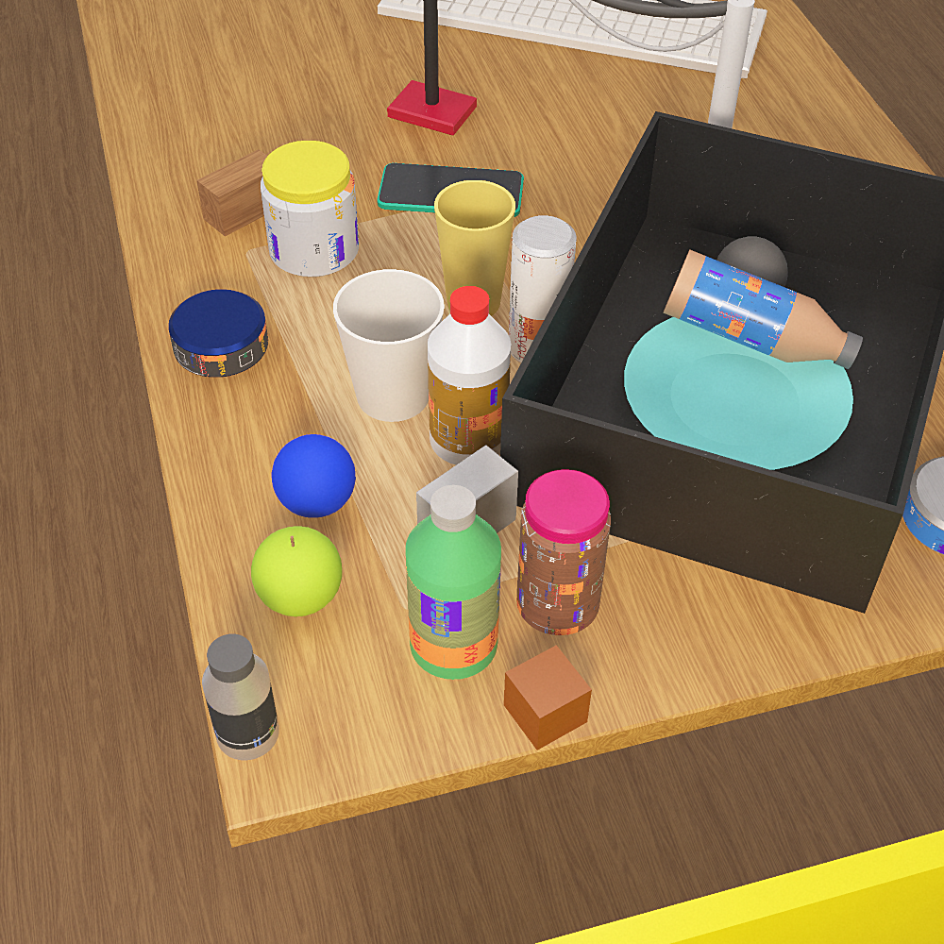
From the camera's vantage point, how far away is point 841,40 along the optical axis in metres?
3.31

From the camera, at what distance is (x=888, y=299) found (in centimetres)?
128.3

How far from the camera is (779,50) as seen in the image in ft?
5.13

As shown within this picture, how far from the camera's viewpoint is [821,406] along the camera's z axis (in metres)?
1.18

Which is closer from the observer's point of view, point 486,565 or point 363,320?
point 486,565

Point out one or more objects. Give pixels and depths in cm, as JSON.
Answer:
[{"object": "block", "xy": [233, 193], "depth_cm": 131.6}, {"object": "jar", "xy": [563, 551], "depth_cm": 95.4}]

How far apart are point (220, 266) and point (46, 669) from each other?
1.04 meters

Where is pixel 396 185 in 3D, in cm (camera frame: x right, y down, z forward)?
(-7.6, -28.8, 138.2)

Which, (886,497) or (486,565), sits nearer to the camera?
(486,565)

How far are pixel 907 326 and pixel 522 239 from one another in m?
0.38

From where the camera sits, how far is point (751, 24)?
156.8cm

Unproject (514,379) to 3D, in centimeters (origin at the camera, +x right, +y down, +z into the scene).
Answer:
(3.3, -7.0, 104.5)

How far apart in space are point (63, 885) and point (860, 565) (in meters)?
1.32

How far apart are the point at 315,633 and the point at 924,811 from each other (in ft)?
4.17

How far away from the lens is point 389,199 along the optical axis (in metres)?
1.37

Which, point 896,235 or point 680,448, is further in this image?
point 896,235

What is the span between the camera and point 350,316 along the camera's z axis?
45.48 inches

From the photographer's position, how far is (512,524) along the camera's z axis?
110.7 cm
